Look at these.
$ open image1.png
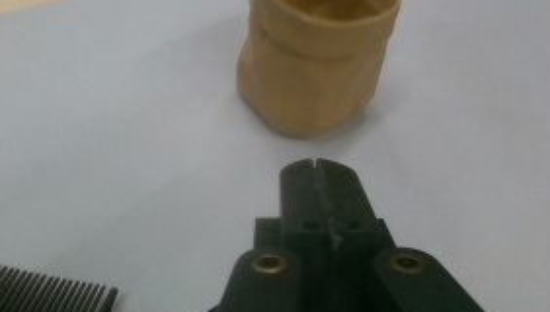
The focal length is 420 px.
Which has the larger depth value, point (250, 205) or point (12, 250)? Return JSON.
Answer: {"estimate": "point (250, 205)"}
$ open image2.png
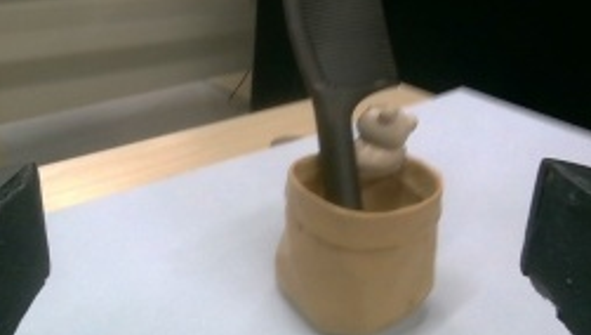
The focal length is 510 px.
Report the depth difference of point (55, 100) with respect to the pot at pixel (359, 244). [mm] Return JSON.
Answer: {"estimate_mm": 1151}
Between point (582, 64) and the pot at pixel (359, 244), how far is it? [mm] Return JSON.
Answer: {"estimate_mm": 724}
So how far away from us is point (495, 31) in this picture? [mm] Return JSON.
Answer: {"estimate_mm": 914}
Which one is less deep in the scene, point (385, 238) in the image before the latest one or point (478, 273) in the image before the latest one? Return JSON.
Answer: {"estimate": "point (385, 238) in the image before the latest one"}
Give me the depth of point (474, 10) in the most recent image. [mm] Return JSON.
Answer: {"estimate_mm": 942}
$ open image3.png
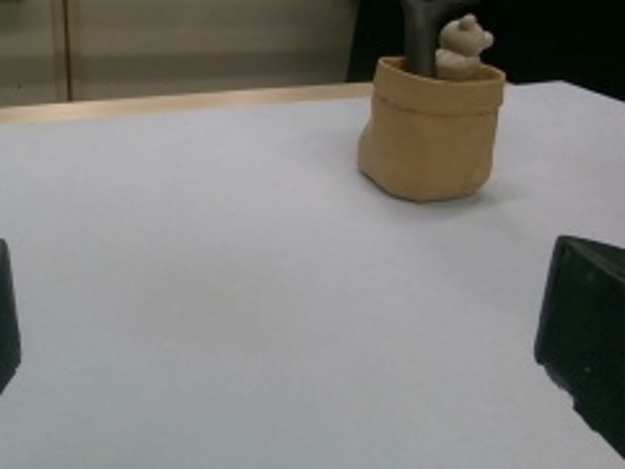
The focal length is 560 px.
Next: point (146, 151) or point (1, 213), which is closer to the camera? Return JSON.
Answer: {"estimate": "point (1, 213)"}
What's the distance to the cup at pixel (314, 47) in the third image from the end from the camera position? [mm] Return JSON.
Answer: {"estimate_mm": 196}
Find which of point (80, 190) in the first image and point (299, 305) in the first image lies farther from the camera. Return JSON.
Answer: {"estimate": "point (80, 190) in the first image"}
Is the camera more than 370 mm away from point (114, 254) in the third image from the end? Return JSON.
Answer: {"estimate": false}
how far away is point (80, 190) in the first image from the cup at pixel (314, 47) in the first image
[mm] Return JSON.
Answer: {"estimate_mm": 128}
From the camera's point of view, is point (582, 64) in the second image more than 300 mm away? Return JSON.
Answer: {"estimate": true}
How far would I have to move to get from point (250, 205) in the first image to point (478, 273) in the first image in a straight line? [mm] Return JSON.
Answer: {"estimate_mm": 121}
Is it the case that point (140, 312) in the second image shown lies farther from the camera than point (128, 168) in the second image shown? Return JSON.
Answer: {"estimate": false}
